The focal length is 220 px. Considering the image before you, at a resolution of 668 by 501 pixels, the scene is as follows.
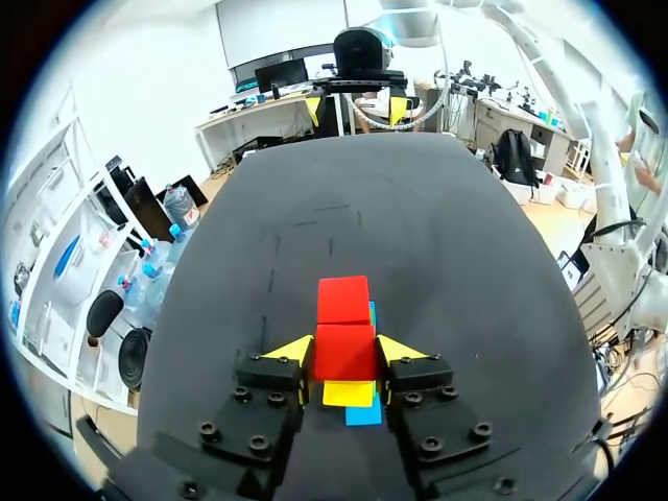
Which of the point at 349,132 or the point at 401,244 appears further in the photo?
the point at 349,132

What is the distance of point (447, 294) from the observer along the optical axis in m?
0.25

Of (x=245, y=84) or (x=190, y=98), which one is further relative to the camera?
(x=245, y=84)

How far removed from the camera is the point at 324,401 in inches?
4.56

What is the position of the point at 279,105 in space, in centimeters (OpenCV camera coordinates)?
(-88.5, -203.3, 239.9)

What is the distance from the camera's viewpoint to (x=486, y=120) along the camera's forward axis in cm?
134.3

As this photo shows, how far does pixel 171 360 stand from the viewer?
214 millimetres

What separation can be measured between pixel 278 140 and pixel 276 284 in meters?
2.69

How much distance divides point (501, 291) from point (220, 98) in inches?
138.13

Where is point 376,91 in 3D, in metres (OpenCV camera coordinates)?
(0.048, -0.245, 0.259)

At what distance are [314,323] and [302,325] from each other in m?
0.01

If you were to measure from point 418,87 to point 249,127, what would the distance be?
2.32 m

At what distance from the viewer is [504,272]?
0.25 meters

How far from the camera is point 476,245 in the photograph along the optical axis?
0.954 feet

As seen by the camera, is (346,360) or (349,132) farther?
(349,132)

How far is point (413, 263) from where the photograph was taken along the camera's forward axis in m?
0.28

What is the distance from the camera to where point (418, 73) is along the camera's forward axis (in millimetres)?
1653

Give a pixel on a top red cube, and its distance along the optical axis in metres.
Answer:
(344, 361), 0.101 metres
